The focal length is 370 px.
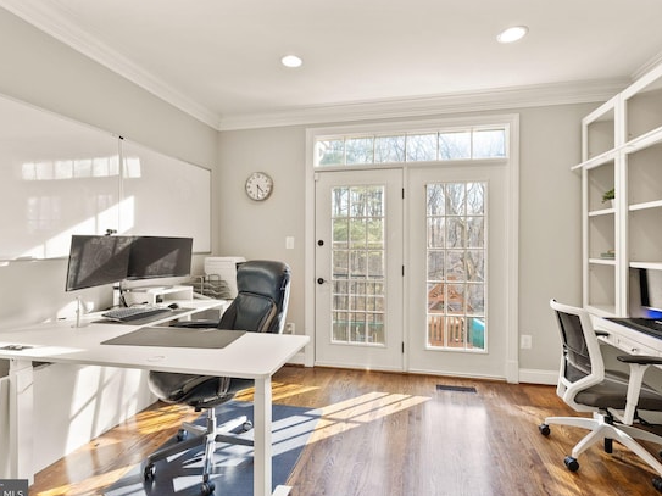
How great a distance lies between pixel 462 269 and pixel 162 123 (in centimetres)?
300

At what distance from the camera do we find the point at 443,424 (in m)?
2.58

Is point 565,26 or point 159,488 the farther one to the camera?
point 565,26

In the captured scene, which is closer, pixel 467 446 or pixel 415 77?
pixel 467 446

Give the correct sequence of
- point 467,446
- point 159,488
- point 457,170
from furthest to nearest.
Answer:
point 457,170 > point 467,446 > point 159,488

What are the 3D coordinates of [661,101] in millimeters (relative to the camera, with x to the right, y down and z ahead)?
(2283, -1012, 2530)

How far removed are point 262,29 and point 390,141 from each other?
1.68 meters

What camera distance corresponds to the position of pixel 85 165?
8.02ft

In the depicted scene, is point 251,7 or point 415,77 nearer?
point 251,7

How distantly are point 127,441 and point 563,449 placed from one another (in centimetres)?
273

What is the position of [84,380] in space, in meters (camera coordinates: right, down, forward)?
(-1.55, 0.83, 2.34)

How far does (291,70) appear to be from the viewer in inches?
116

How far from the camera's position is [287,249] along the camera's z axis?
3889mm

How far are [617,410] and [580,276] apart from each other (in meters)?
1.47

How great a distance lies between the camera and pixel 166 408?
9.49 feet

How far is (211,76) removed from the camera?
3.05m

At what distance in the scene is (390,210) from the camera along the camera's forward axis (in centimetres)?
361

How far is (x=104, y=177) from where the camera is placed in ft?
8.49

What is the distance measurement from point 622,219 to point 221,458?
3071 millimetres

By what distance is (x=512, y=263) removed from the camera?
333cm

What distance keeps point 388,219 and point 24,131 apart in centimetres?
277

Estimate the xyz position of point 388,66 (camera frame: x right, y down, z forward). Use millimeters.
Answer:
(446, -1412, 2862)

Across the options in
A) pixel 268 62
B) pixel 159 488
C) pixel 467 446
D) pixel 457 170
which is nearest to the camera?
pixel 159 488
